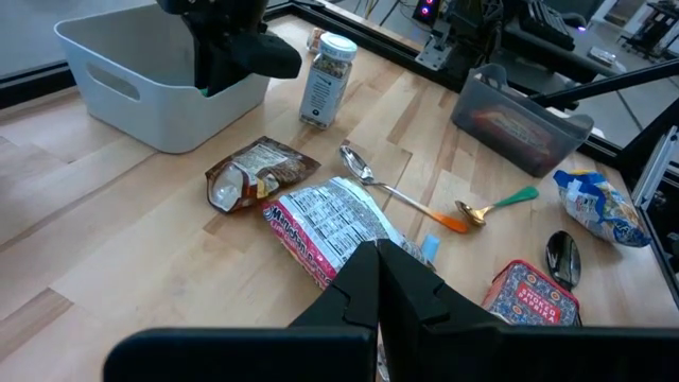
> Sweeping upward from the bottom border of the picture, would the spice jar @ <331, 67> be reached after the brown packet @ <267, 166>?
Yes.
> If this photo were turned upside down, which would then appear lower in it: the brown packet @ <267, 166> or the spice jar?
The spice jar.
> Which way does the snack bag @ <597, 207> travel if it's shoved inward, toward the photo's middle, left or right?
Left.
